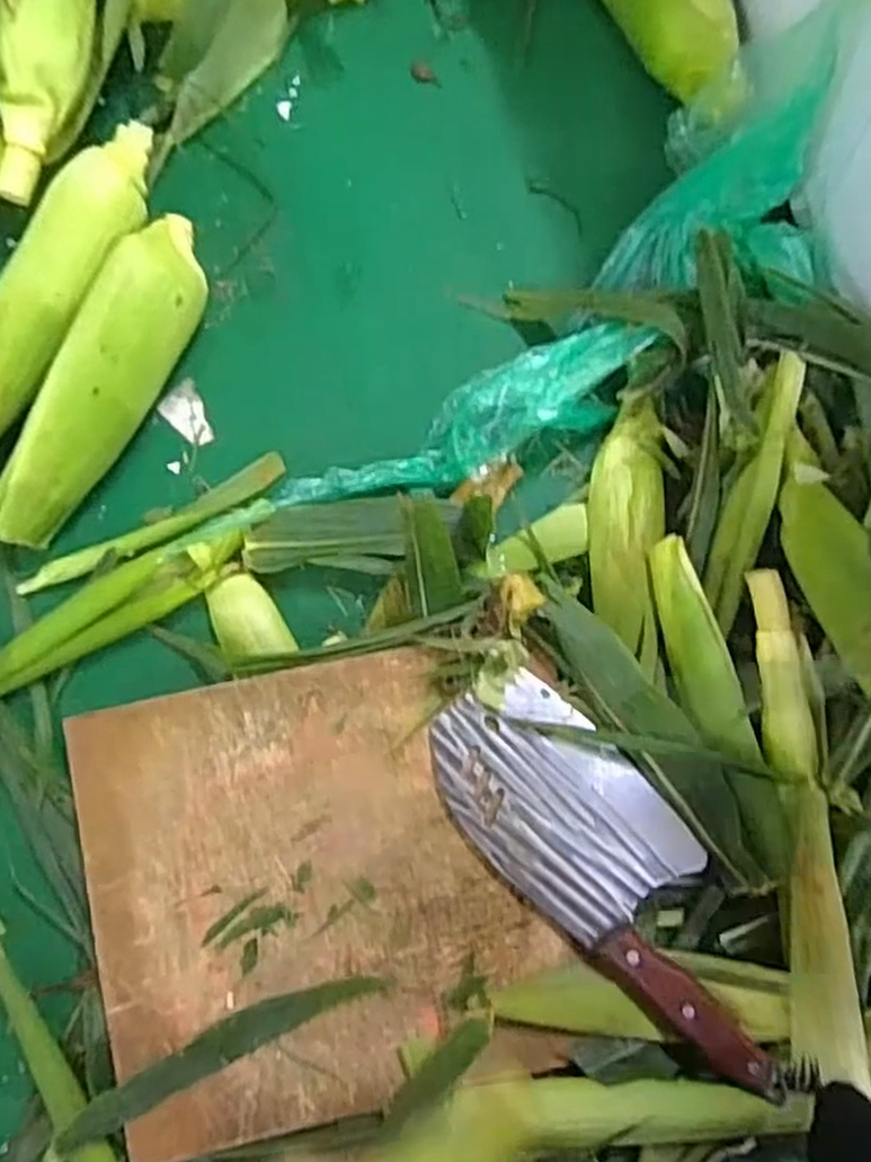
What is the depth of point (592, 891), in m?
0.478
